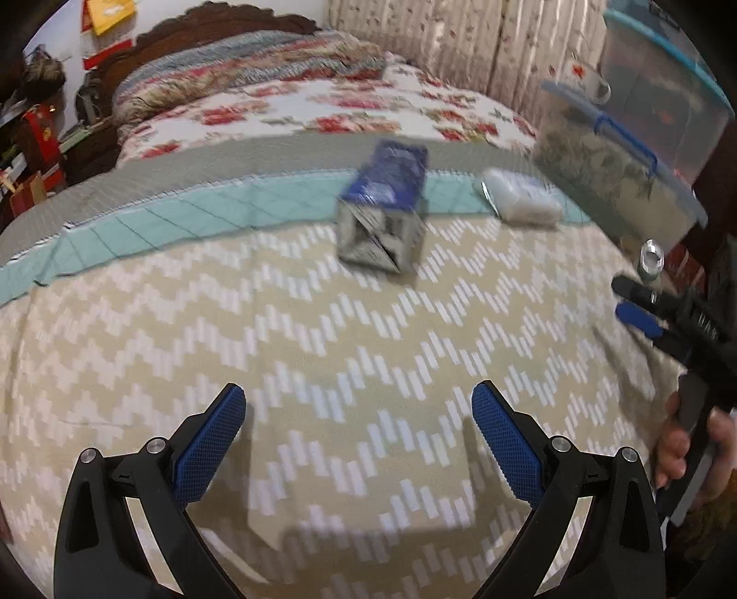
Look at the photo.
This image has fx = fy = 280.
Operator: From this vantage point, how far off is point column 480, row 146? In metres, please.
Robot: approximately 0.413 m
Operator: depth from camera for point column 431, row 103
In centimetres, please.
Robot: approximately 81.9 cm
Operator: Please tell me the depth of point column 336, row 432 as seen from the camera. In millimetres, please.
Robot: approximately 119 mm
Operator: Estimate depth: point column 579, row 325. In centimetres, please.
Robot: approximately 18.1 cm
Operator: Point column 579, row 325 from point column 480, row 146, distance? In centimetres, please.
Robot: approximately 38.4 cm
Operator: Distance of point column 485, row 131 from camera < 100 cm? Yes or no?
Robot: yes
